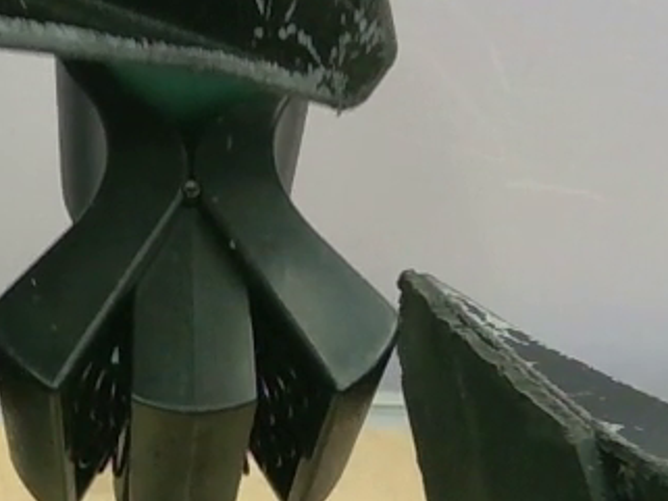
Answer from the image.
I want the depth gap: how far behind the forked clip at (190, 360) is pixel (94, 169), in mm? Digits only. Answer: 29
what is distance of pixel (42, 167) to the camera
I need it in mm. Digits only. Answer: 474
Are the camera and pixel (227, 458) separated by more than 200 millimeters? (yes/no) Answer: No
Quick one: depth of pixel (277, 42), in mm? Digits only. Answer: 122
